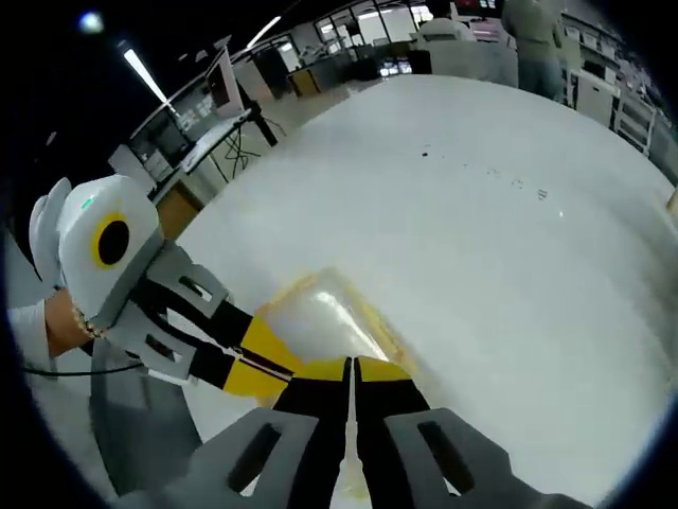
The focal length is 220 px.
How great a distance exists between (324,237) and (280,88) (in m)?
5.889

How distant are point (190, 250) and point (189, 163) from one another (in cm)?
28.1

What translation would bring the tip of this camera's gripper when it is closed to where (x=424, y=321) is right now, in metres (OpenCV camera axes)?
(0.065, 0.008, 0.080)

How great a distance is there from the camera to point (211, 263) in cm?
39.7

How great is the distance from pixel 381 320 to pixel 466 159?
294 millimetres

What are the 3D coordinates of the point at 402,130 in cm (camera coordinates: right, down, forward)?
(11.9, -27.8, 42.3)

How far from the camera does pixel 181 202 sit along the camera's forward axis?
139.9 cm

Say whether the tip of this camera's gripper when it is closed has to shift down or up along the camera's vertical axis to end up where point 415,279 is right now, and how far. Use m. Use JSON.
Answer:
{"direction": "up", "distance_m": 0.032}

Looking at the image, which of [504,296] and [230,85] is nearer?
[504,296]

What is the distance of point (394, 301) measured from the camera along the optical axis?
0.759 ft

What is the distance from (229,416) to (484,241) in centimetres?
39.0

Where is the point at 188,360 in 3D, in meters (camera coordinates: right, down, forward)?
(-0.091, 0.058, 0.094)

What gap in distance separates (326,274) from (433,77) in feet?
2.942

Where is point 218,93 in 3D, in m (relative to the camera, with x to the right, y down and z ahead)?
(-0.468, -0.598, 0.548)

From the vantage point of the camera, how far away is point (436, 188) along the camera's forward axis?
297 millimetres

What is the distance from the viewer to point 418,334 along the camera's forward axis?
0.666ft

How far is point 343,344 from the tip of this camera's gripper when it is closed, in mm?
104

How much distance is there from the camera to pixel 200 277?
0.396ft

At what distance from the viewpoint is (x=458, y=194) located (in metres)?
0.278

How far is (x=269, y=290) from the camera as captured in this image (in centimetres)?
30.0

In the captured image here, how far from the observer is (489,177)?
0.274m

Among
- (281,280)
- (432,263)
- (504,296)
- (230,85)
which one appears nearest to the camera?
(504,296)

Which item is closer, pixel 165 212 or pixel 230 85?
pixel 230 85

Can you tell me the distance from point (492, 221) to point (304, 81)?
5406mm

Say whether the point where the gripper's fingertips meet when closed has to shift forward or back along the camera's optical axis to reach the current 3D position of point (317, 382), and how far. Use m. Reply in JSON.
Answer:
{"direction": "back", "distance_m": 0.049}

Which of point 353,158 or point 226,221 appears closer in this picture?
point 353,158

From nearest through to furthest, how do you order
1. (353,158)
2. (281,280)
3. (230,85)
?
(281,280) < (353,158) < (230,85)
